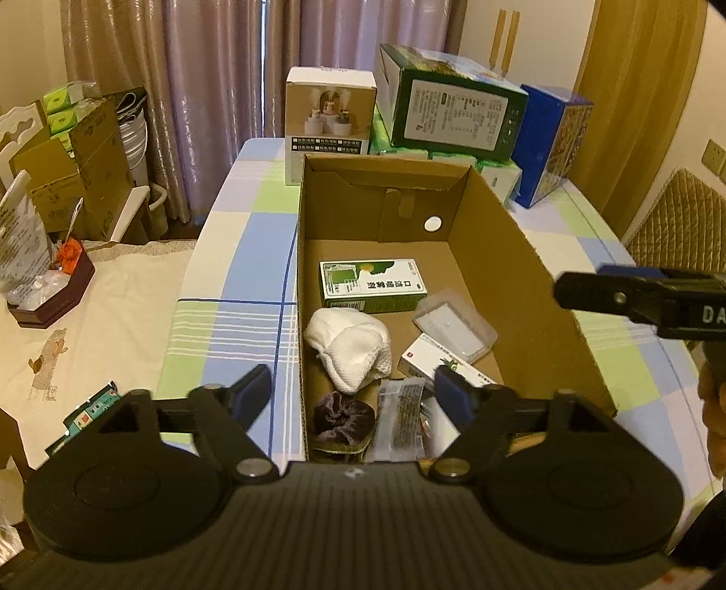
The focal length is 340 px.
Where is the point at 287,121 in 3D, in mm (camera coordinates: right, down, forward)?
(-100, -252, 463)

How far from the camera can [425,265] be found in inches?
17.54

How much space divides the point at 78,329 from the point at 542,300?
2.957 ft

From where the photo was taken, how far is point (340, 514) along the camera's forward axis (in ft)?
0.158

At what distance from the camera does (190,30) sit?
98.0 centimetres

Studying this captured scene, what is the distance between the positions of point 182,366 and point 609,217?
1231mm

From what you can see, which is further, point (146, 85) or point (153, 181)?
point (153, 181)

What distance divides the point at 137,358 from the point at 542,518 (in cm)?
73.8

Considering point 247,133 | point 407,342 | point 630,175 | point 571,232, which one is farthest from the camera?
point 247,133

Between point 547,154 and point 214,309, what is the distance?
583mm

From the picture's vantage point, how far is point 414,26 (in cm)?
112.1

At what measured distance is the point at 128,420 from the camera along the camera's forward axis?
0.075 metres

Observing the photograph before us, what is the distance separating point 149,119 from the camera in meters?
1.172

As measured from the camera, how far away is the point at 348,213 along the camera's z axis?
1.419 ft

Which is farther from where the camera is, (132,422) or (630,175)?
(630,175)

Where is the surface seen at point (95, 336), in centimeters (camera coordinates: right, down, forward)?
(-59.5, 10.9, 60.6)

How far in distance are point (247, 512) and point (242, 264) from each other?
1.307 ft

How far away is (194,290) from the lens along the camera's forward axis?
15.06 inches

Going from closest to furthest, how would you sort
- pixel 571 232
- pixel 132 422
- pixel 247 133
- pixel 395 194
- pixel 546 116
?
pixel 132 422 → pixel 395 194 → pixel 546 116 → pixel 571 232 → pixel 247 133

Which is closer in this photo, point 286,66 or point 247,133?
point 286,66

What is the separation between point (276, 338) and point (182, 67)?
1.411 metres

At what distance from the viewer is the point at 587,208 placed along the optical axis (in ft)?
2.098

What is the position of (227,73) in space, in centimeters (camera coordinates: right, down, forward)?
(-54.4, -92.1, 117.2)
